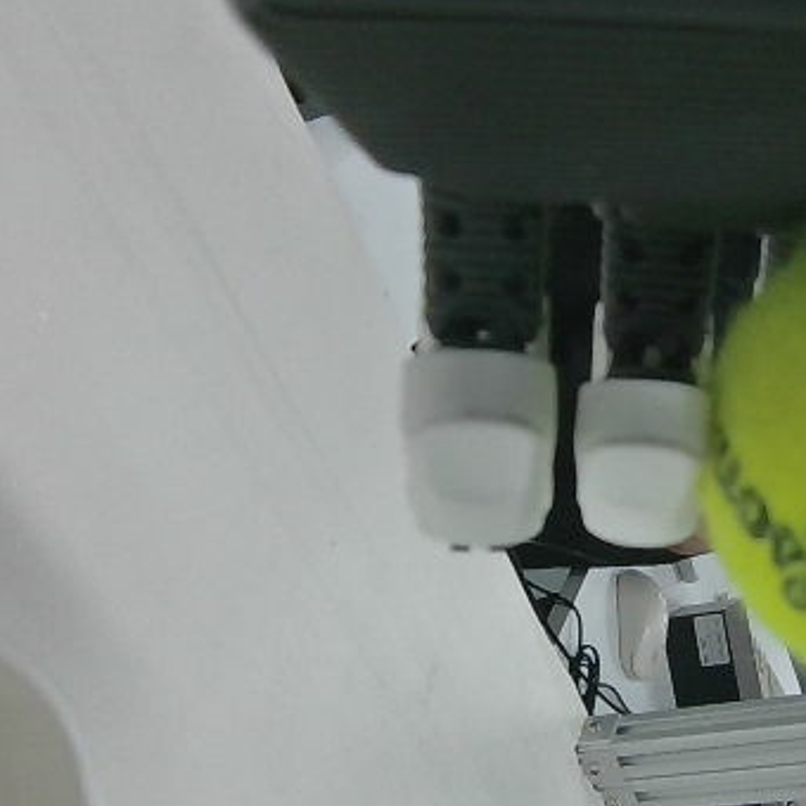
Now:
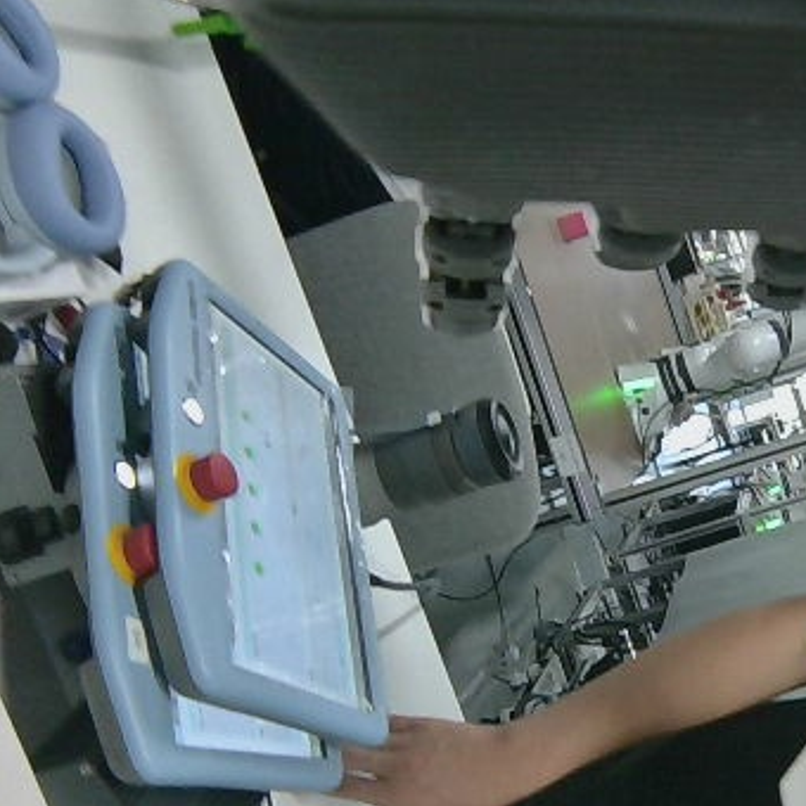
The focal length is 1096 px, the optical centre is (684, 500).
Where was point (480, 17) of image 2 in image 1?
on the gripper
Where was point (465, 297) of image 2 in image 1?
moved
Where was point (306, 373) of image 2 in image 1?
out of view
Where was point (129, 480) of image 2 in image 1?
out of view
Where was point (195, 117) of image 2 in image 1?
out of view
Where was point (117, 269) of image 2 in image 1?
out of view
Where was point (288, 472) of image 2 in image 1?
out of view
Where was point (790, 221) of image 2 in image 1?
on the gripper
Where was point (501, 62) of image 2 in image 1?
on the gripper
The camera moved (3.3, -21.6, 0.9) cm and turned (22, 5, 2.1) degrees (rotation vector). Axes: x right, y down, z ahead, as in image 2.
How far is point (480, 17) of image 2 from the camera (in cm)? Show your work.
Same point in image 1: it moves with the camera, so can't triangulate
Estimated depth ≈ 7.8 cm
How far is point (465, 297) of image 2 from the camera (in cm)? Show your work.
Same point in image 1: it moved, so can't triangulate
Estimated depth ≈ 17.5 cm
